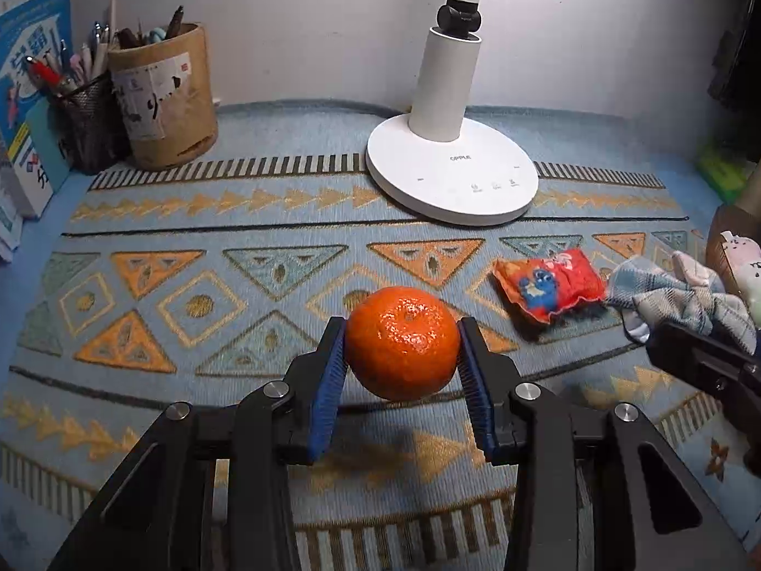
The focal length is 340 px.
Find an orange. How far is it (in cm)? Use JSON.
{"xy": [402, 334], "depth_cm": 9.8}
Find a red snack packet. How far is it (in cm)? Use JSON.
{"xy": [545, 287], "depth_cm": 19.7}
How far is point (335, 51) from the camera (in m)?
0.299
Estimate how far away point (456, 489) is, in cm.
13.0
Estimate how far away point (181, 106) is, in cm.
22.8
